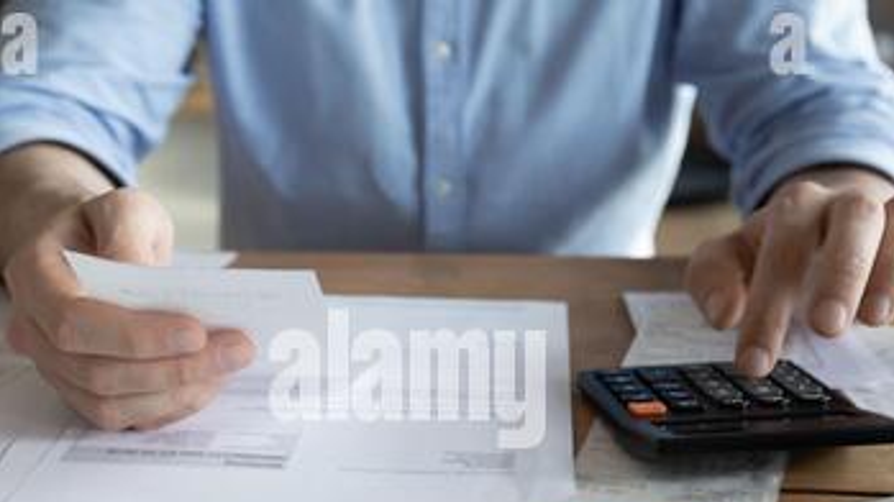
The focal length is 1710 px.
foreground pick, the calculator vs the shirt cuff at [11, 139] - the calculator
